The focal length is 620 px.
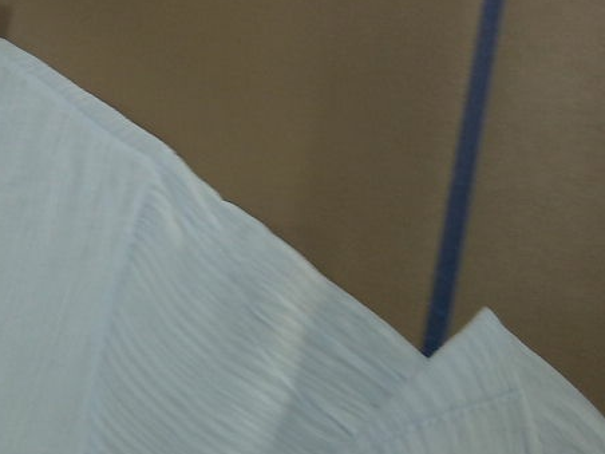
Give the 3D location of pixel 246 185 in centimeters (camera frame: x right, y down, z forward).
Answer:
(-2.8, -2.1, 31.5)

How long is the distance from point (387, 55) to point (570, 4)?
91 millimetres

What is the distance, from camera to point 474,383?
0.251 m

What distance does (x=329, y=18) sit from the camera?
339mm

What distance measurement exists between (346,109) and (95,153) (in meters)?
0.139

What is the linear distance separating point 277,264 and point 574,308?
131 millimetres

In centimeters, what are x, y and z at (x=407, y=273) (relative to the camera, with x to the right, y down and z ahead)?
(4.8, 2.1, 28.5)

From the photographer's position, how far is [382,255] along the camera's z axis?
29.0 centimetres

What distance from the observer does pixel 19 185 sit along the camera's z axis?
1.117 ft

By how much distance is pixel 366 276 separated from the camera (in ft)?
0.946

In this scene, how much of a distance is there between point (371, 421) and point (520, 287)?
3.49 inches

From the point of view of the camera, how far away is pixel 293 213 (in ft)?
1.001

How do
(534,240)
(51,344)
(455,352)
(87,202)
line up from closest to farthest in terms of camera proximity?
(455,352), (534,240), (51,344), (87,202)

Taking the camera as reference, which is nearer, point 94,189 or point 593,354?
point 593,354

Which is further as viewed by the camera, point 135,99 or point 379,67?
point 135,99

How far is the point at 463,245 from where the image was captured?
28.5 cm

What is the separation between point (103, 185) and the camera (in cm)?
33.0

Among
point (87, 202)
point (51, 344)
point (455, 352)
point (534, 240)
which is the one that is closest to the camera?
point (455, 352)

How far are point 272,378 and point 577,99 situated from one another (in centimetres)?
19.2

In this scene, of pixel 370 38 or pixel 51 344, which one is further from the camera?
pixel 370 38

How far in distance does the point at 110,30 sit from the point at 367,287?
218 mm

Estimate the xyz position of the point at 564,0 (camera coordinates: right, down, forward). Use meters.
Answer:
(0.129, -0.112, 0.318)

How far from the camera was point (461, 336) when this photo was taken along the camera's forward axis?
265mm
